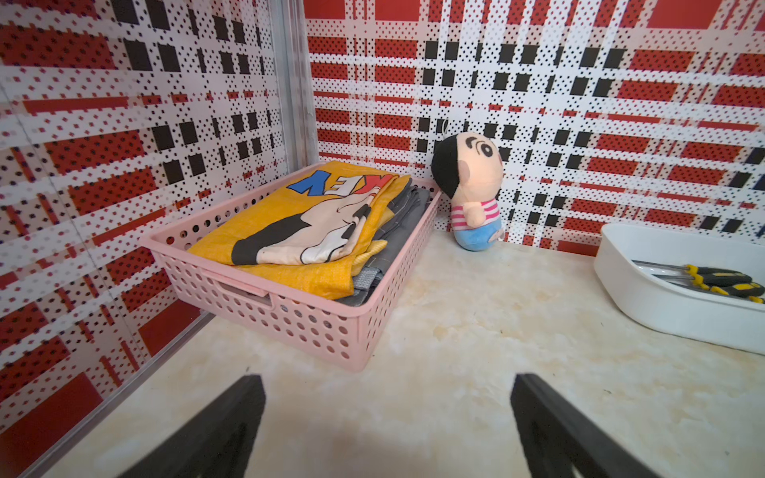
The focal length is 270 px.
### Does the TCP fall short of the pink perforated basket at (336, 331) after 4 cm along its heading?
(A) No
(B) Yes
(B) Yes

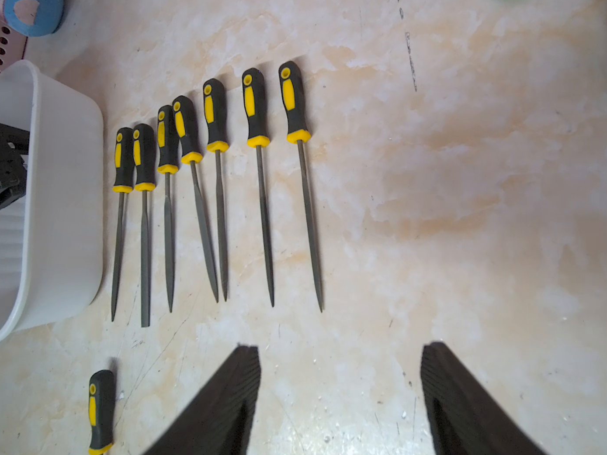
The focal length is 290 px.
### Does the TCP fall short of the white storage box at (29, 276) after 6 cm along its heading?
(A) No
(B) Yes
(B) Yes

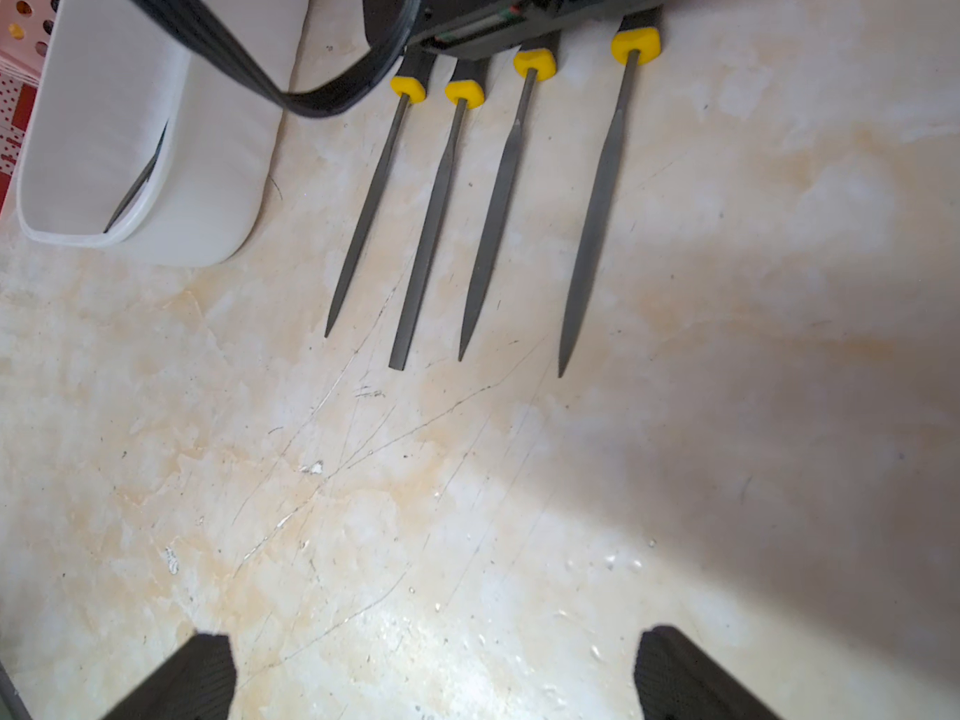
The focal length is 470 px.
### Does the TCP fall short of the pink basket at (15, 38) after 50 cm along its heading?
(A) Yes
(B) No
(B) No

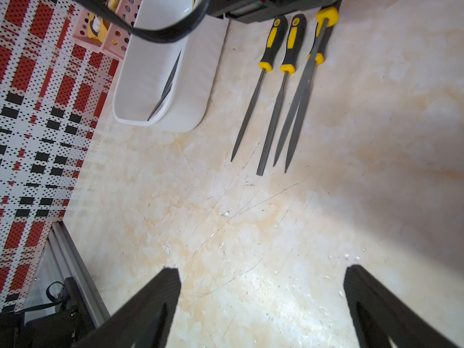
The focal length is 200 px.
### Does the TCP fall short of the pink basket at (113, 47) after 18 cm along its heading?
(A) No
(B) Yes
(B) Yes

